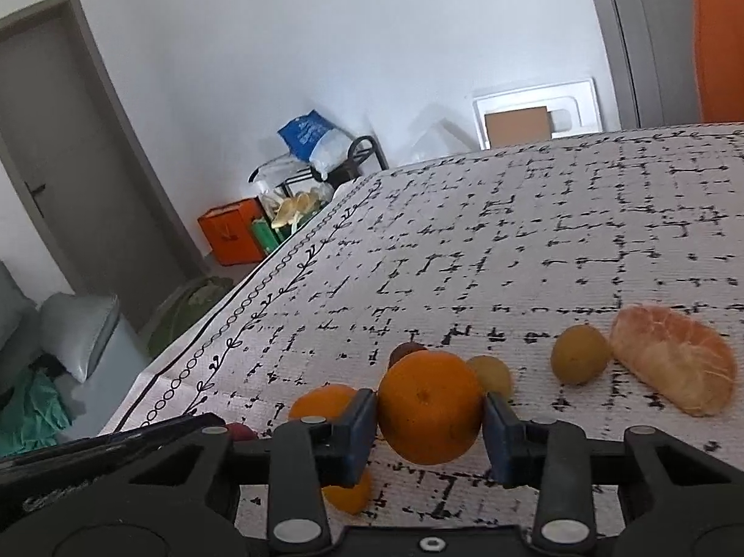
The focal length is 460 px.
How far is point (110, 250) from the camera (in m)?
2.086
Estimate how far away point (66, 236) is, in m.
1.833
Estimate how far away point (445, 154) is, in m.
1.598
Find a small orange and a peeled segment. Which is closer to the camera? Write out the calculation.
Small orange: at (431, 396), depth ≈ 12.2 cm
Peeled segment: at (672, 352), depth ≈ 17.5 cm
Compare the depths: 12.2 < 17.5
Closer to the camera: small orange
